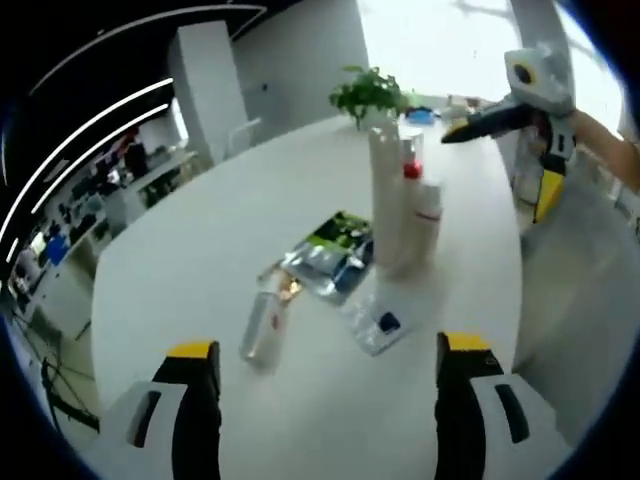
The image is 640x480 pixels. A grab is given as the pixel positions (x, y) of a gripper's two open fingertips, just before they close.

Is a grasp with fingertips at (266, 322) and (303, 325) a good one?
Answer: No

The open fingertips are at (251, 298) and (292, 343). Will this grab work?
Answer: Yes

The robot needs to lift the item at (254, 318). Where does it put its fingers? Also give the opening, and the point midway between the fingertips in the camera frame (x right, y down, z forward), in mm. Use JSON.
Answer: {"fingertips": [[243, 320], [297, 316]], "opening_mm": 72, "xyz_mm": [-66, 94, 235]}

